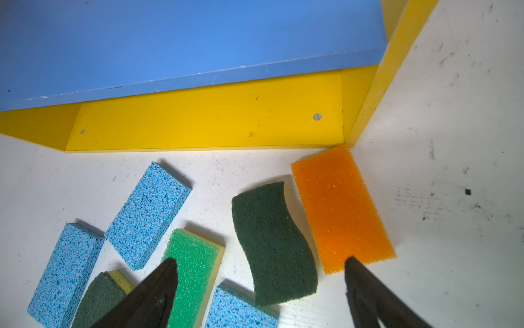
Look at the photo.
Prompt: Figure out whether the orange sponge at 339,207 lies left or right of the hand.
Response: Right

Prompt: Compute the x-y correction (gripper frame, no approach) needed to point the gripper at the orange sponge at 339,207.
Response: Right 3.3 inches, down 1.6 inches

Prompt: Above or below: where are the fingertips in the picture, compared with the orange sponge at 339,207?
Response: Below

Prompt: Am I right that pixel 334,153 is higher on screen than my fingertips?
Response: Yes

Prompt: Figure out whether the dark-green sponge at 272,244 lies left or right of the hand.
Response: Right

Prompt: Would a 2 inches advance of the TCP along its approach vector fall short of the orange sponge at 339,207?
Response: Yes

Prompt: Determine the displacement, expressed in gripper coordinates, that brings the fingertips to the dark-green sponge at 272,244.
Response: Right 0.5 inches, down 2.9 inches, forward 3.0 inches

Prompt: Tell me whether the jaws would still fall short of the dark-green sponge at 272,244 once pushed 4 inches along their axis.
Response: No

